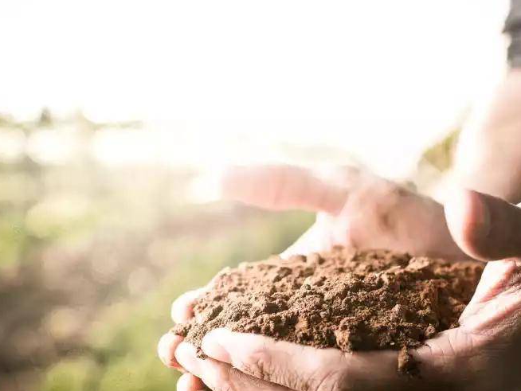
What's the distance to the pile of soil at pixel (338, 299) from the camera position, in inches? 15.4
